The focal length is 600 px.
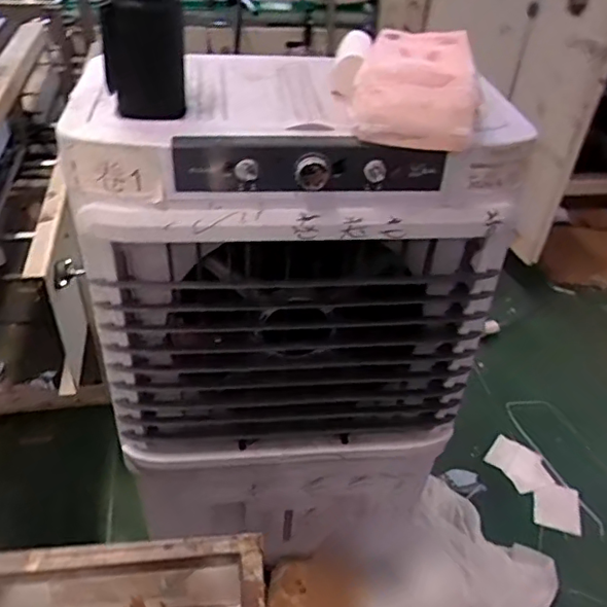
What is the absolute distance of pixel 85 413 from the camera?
6.975 ft

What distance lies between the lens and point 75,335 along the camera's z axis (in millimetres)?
1610

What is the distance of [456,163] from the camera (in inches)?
33.44

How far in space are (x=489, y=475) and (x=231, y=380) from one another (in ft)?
4.548

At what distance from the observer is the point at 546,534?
2063mm

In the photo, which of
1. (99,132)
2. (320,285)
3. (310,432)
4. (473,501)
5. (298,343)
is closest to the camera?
(99,132)

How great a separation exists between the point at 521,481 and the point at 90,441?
1562mm

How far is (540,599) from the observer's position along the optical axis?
1.760m

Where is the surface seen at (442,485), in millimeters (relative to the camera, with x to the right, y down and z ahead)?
(479, 624, 2064)

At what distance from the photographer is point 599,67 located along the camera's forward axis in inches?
93.35

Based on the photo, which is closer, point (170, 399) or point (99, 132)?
point (99, 132)

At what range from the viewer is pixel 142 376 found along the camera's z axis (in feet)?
3.580

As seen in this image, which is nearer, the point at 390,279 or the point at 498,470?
the point at 390,279

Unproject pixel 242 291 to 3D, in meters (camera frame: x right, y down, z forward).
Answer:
(-0.107, -0.021, 1.052)

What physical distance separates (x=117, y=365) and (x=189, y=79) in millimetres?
503

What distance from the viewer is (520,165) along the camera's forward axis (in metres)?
0.911

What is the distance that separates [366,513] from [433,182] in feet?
3.058

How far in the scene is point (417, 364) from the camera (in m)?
1.160

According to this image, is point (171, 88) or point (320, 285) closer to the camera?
point (171, 88)

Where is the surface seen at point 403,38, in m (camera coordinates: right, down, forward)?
(0.169, -0.447, 1.015)

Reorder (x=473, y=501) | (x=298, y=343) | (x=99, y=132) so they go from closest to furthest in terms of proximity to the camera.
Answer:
(x=99, y=132), (x=298, y=343), (x=473, y=501)

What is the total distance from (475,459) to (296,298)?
4.792ft

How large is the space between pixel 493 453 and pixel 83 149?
6.357 ft
